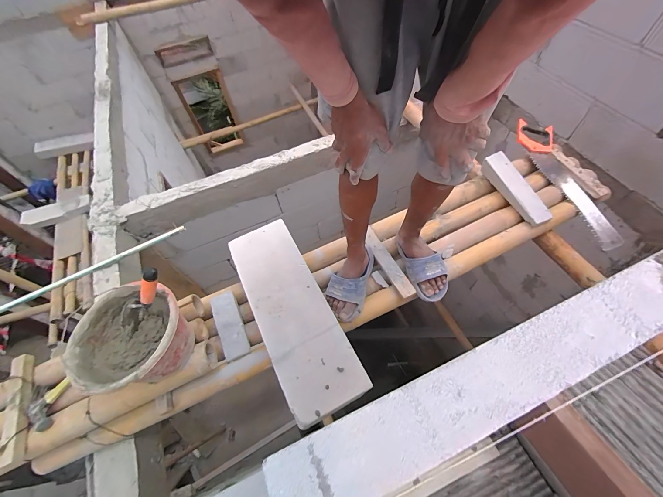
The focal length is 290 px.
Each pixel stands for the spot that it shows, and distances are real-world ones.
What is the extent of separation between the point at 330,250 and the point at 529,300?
61.10 inches

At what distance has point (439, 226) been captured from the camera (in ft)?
3.32

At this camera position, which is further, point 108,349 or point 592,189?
point 592,189

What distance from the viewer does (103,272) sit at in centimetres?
107.8

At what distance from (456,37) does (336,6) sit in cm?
17.2

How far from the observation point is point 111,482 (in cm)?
78.4

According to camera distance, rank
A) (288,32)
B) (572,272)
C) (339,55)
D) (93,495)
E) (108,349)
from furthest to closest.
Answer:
(572,272) → (93,495) → (108,349) → (339,55) → (288,32)

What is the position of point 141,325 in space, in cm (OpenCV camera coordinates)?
(-43.7, 17.7, 67.0)

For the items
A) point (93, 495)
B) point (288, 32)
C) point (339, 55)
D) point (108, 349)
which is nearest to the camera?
point (288, 32)

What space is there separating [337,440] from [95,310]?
678mm

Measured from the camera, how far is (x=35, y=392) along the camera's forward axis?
2.417ft

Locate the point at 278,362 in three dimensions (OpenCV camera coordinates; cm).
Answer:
(-13.5, 29.0, 74.3)

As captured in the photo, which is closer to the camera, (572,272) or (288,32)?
(288,32)

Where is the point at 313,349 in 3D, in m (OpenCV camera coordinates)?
(-0.047, 0.263, 0.757)

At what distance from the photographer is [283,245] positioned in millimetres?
932

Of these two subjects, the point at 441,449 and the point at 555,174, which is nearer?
the point at 441,449

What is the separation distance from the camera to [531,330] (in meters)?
0.34

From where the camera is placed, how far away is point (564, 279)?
1612 millimetres

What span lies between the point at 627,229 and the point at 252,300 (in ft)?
5.00

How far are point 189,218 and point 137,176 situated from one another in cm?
57.0

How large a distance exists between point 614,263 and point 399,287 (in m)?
1.15

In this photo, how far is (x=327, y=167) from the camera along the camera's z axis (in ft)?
4.95

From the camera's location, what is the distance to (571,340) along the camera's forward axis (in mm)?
333
